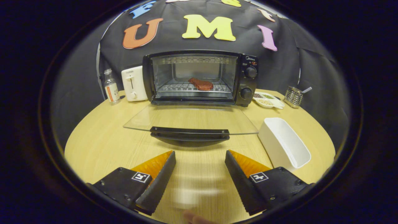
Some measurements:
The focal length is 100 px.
If I'm looking through this camera, how far away is the white pop-up toaster located at (134, 83)? Report lengths in cm.
Answer: I'd estimate 29.0 cm.
Depth estimate for the spot at pixel (153, 184), please. Report lengths in cm.
Answer: Roughly 6.1 cm from the viewpoint.
Range to the spot at pixel (221, 136)? Report lengths in cm.
Answer: The spot at pixel (221, 136) sits about 16.0 cm away.
